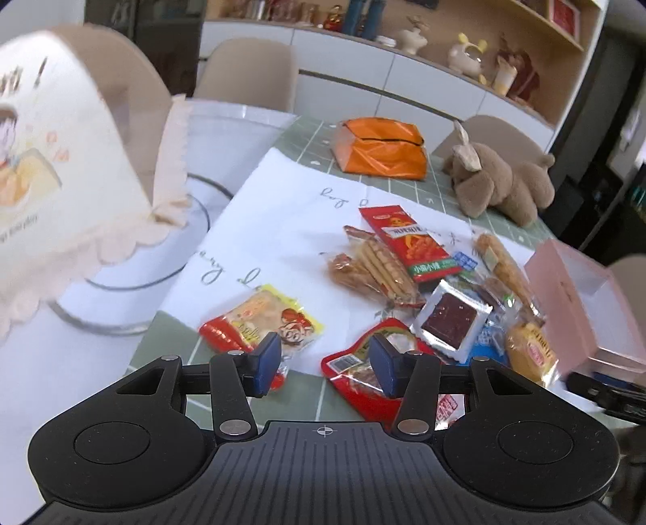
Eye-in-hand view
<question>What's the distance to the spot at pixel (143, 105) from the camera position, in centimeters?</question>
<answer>41.0 cm</answer>
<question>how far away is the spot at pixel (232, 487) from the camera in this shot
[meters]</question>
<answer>0.042 m</answer>
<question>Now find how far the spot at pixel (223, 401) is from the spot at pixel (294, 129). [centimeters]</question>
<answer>51.7 cm</answer>
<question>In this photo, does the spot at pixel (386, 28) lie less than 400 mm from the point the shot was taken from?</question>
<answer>no</answer>
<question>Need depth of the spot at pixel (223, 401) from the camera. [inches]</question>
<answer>2.7 in</answer>
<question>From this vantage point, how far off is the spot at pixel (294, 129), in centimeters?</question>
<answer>50.3 cm</answer>
